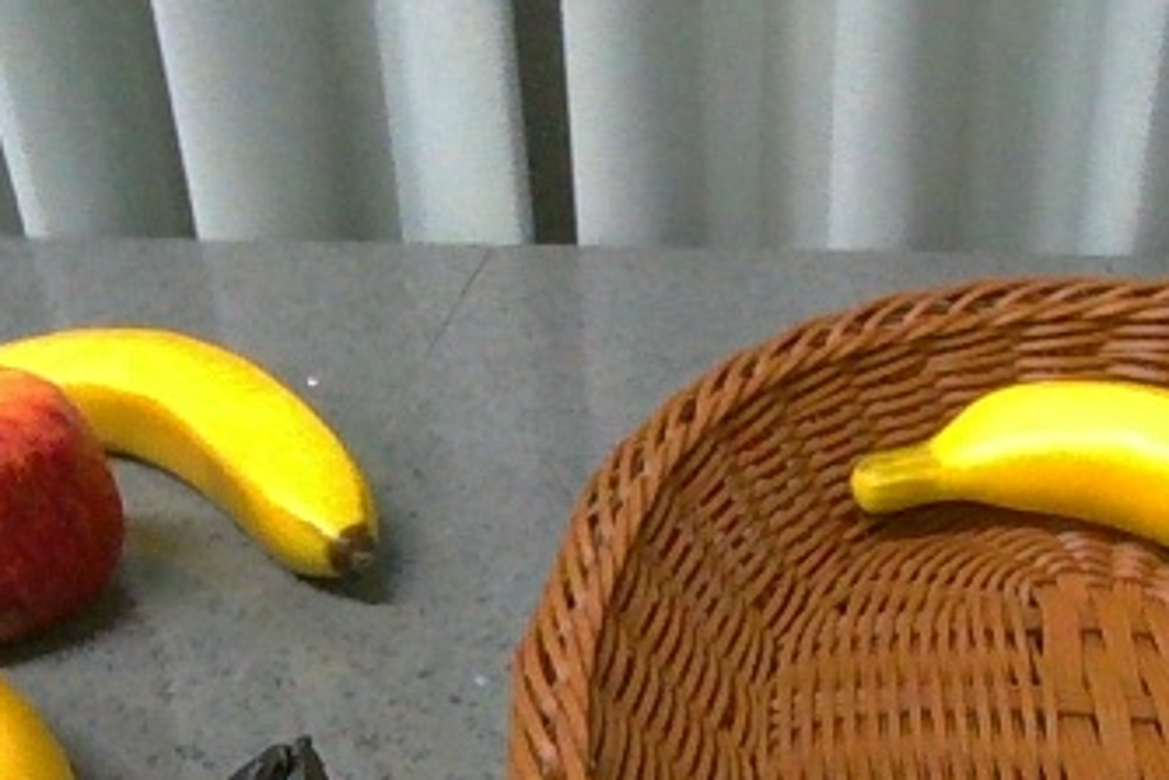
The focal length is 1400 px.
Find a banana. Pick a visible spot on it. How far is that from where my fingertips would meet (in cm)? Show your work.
Where the fingertips would meet: at (849, 770), depth: about 10.0 cm
Banana: at (173, 403), depth: about 42.2 cm
Forward = object depth - fingertip depth = 42.2 - 10.0 = 32.2 cm
Right of the fingertips: about -18.0 cm
Down from the fingertips: about -3.9 cm
Distance = sqrt(forward^2 + right^2 + down^2) = sqrt(32.2^2 + (-18.0)^2 + (-3.9)^2) = 37.1 cm
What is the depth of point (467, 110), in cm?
60.9
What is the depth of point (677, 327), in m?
0.556
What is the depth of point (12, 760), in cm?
28.4
